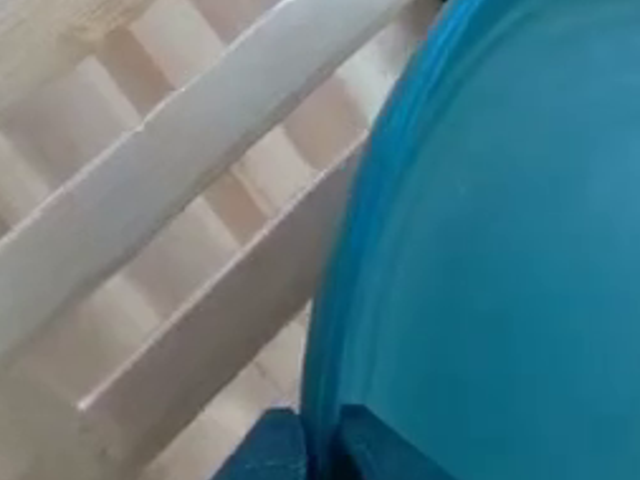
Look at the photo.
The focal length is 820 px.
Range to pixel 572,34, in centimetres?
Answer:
It's roughly 15 cm from the lens.
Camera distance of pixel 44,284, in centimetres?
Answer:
I'd say 12 cm.
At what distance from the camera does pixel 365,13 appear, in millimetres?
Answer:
Somewhere near 149 mm.
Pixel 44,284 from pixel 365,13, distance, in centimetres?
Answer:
They're about 7 cm apart.
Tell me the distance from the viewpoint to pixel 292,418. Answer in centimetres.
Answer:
About 10 cm.
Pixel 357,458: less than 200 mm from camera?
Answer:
yes
